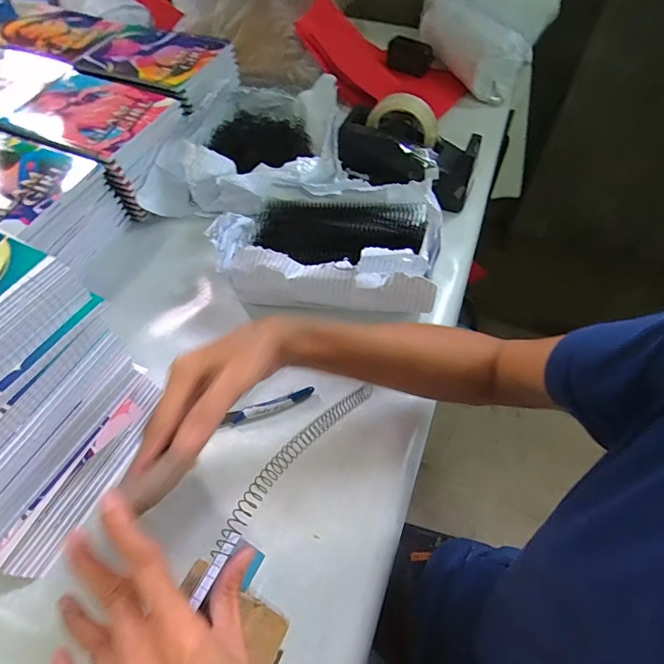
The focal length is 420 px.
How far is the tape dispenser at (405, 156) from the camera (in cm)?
61.0
